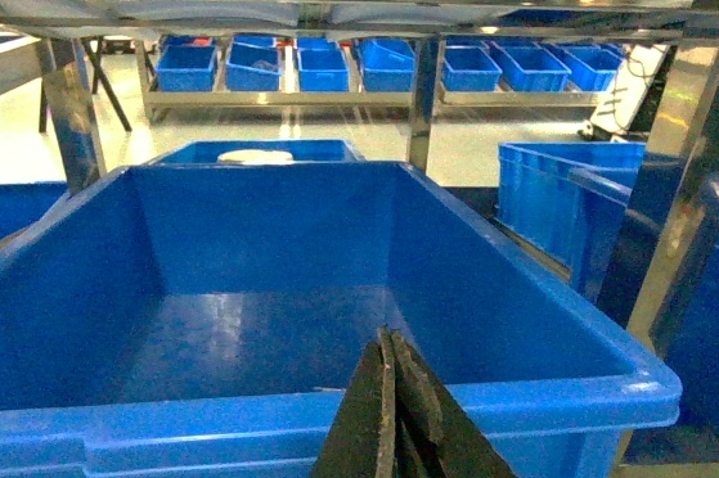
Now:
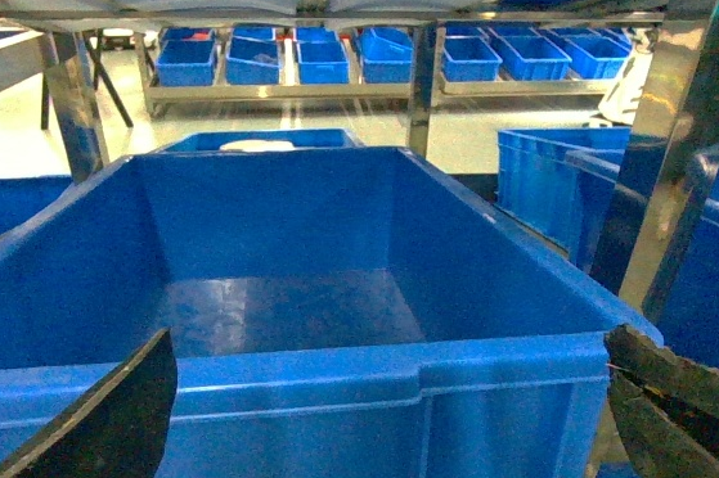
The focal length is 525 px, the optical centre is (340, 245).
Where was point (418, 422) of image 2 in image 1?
hidden
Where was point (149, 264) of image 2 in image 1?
[143, 277]
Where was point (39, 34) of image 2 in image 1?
[36, 39]
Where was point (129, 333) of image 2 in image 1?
[120, 350]
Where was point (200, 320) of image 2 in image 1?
[193, 337]
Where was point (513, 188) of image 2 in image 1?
[514, 202]
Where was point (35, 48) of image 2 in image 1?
[32, 53]
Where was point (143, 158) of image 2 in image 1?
[139, 170]
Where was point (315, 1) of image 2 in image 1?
[317, 13]
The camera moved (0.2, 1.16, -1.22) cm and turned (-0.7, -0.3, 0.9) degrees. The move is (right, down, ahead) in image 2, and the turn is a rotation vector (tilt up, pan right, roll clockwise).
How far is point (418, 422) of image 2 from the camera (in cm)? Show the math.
Same point in image 1: hidden, so can't triangulate
Depth by eye ≈ 21.9 cm
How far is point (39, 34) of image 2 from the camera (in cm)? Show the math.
Same point in image 1: (36, 39)
Lens distortion: small
With the camera's turn undone = (36, 39) rotated by (0.7, 0.3, -0.9) degrees = (35, 37)
Disparity in x = 35 - 39 = -4 px, too small to triangulate
Depth by eye ≈ 83.7 cm
